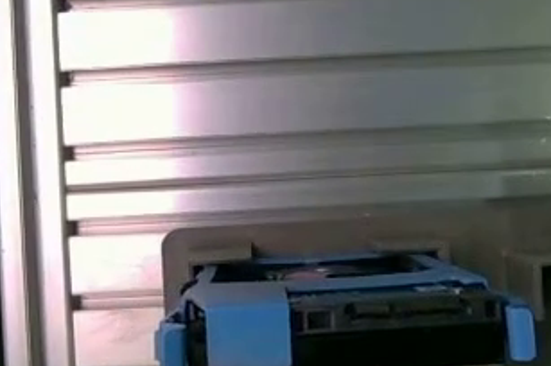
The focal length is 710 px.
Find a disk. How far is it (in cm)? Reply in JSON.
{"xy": [340, 327], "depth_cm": 22.3}
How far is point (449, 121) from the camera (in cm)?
37.8
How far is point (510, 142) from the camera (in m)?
0.38
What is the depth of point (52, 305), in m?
0.38
